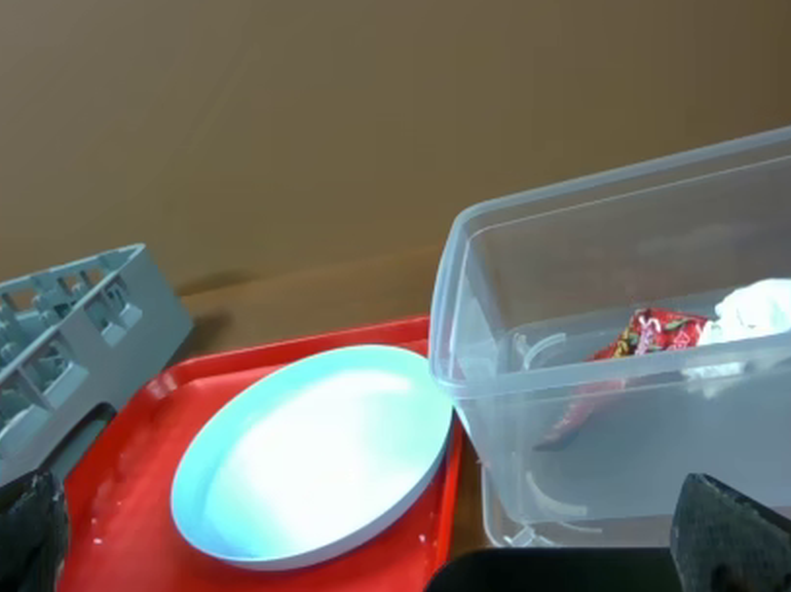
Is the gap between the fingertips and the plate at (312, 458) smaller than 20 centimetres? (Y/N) N.
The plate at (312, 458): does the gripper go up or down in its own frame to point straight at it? Down.
